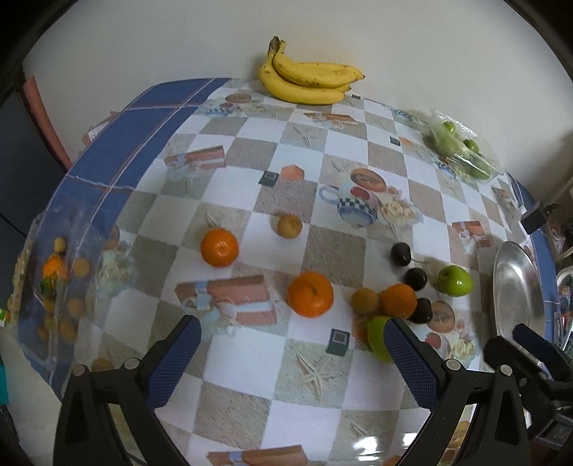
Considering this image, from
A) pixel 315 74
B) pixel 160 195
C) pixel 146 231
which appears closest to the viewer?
pixel 146 231

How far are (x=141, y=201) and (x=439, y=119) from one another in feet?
1.92

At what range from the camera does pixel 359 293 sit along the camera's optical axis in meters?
0.20

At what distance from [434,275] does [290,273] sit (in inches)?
7.14

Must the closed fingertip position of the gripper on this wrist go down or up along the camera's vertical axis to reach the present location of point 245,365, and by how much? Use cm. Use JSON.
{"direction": "down", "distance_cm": 6.8}

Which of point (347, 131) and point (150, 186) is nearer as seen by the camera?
point (150, 186)

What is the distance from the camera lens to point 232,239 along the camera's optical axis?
20.2 cm

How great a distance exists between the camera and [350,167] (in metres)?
0.28

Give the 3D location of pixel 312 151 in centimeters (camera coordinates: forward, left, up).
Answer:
(29.1, -3.1, 14.4)

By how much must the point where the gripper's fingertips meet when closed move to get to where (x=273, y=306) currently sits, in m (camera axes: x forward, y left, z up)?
(0.074, 0.016, -0.016)

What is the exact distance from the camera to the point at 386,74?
1.084 feet

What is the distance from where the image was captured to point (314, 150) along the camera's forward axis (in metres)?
0.29

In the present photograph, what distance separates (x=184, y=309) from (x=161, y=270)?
5.3 centimetres

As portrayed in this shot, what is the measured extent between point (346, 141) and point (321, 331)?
0.28 meters

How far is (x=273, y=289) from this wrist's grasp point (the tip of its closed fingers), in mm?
82

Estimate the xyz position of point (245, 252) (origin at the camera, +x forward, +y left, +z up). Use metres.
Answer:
(0.224, 0.047, 0.000)

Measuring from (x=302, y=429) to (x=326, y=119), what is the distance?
17.20 inches

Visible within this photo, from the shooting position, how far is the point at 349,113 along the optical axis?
0.35 metres

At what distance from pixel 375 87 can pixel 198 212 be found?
1.517ft

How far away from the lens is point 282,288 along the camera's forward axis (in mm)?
212

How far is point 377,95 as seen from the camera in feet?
1.26

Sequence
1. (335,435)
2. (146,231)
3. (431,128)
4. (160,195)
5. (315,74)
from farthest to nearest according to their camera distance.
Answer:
(431,128), (315,74), (160,195), (146,231), (335,435)

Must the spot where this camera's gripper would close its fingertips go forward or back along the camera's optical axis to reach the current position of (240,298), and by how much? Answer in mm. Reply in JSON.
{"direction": "forward", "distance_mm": 74}

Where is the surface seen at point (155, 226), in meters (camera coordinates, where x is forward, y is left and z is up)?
(0.227, 0.162, 0.031)

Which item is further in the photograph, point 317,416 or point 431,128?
point 431,128

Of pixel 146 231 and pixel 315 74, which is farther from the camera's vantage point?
pixel 315 74

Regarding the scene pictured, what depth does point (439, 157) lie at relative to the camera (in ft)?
1.09
